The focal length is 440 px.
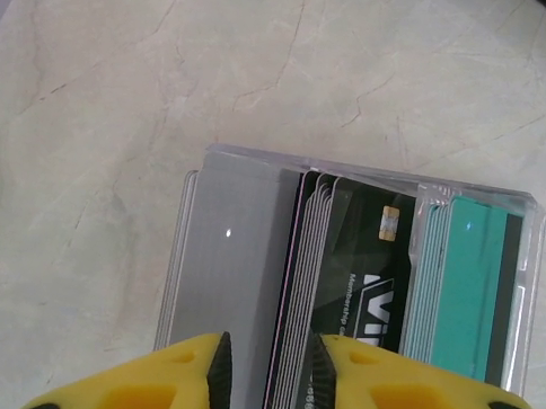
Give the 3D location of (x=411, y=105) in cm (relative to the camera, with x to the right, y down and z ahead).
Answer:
(5.9, -4.2, 18.7)

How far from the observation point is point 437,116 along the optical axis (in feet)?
0.604

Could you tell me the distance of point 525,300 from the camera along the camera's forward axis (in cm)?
17.0

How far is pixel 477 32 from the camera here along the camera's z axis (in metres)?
0.183

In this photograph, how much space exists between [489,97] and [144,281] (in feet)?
0.562

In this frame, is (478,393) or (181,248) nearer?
(478,393)

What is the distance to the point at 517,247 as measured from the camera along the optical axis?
16.0 centimetres

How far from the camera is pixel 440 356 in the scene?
0.441 feet

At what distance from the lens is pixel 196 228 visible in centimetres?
12.8

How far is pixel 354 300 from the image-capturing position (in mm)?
138

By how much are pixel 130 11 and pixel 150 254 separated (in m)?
0.123

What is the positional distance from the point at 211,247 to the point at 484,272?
89 mm

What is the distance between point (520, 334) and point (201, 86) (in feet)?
0.559

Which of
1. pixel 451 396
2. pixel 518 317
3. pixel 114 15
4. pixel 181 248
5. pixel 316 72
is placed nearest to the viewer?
pixel 451 396

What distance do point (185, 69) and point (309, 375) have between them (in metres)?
0.150

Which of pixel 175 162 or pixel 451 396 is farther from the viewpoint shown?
pixel 175 162

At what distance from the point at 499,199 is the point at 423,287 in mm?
44

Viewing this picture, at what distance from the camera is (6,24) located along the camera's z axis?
237 millimetres

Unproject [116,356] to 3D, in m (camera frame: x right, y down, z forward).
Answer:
(-0.074, 0.072, 0.209)

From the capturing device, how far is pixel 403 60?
18.9 centimetres

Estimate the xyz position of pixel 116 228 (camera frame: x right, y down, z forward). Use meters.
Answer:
(-0.075, 0.011, 0.213)

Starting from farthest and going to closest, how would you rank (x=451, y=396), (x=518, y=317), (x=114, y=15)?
(x=114, y=15)
(x=518, y=317)
(x=451, y=396)

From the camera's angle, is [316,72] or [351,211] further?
[316,72]
